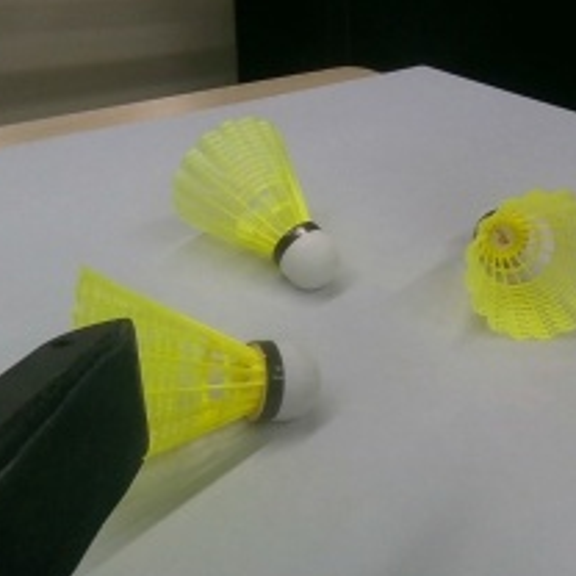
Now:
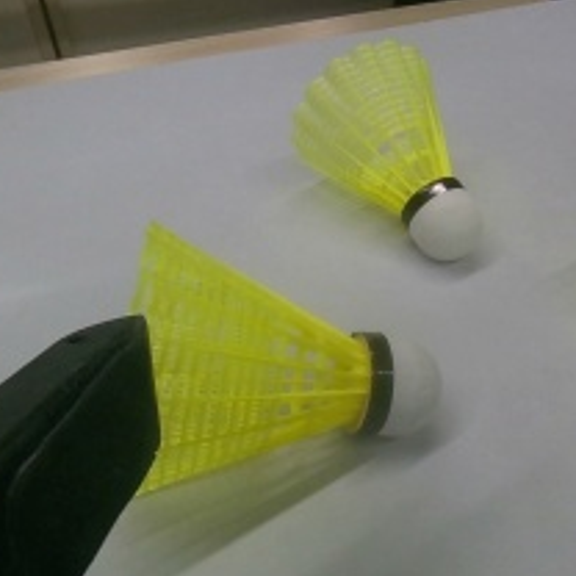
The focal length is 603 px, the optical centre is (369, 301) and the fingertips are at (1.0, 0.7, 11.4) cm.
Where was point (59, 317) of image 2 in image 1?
out of view
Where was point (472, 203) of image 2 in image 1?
[328, 240]
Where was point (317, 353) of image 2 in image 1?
[222, 356]
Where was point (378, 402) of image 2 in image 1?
[273, 393]
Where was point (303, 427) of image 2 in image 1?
[216, 416]
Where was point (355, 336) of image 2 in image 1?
[250, 344]
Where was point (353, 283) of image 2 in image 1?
[238, 314]
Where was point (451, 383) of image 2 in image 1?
[328, 376]
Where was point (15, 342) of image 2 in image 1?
out of view
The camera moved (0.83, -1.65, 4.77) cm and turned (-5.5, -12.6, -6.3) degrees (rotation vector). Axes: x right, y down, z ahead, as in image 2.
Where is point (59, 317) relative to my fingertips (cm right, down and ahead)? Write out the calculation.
Match in image 1: out of view, so can't triangulate
Depth ≈ 19.8 cm
Right of the camera = (x − centre x) × depth / focal length = (59 − 369) × 19.8 / 603 = -10.2 cm
Down from the camera = (y − centre y) × depth / focal length = (317 − 301) × 19.8 / 603 = 0.5 cm
Offset = (right, down, depth) − fingertips = (-10.2, 0.5, 19.8) − (1.0, 0.7, 11.4) = (-11.2, -0.2, 8.4) cm
Would closing now pinch that exact spot? no
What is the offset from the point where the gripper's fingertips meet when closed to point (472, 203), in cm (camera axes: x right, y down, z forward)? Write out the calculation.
Match in image 1: (328, 240)
Lens distortion: small
With the camera's turn undone = (328, 240) rotated by (5.5, 12.6, 6.3) degrees = (472, 183)
Parallax in y = 183 − 203 = -20 px
Pixels from centre = 183 − 301 = -118 px
Depth = (focal length × move down − pixels from centre × move ahead) / parallax = (603 × (-1.65) − (-118) × 4.77) / (-20) = (-994.95 − (-562.86)) / (-20) = -432.09 / (-20) = 21.6 cm
Right of the camera = (x − centre x) × depth / focal length = (472 − 369) × 21.6 / 603 = 3.7 cm
Down from the camera = (y − centre y) × depth / focal length = (203 − 301) × 21.6 / 603 = -3.5 cm
Offset = (right, down, depth) − fingertips = (3.7, -3.5, 21.6) − (1.0, 0.7, 11.4) = (2.7, -4.2, 10.2) cm
Would closing now pinch that exact spot? no
